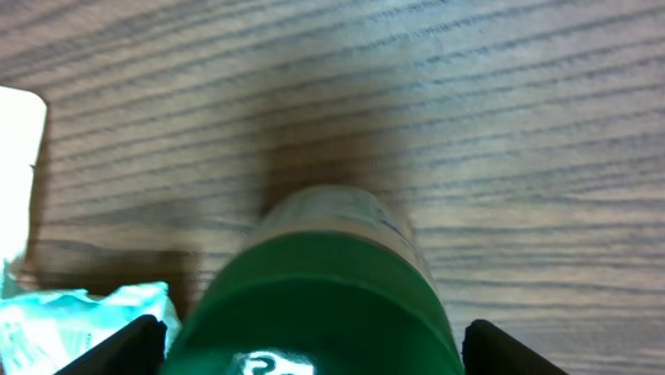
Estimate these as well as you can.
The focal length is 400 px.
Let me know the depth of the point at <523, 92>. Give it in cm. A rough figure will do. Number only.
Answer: 15
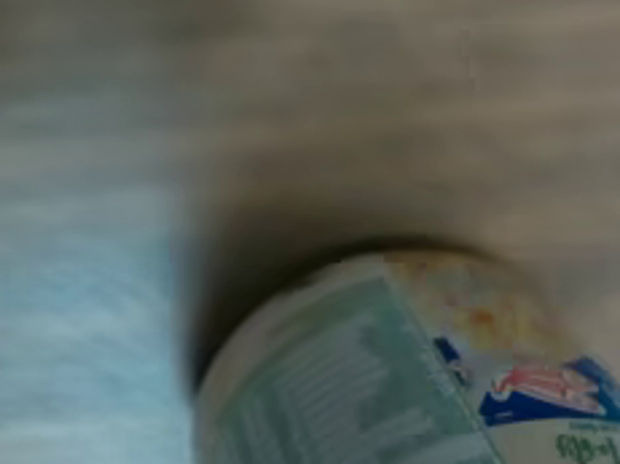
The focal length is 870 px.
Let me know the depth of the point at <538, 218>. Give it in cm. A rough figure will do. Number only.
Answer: 16
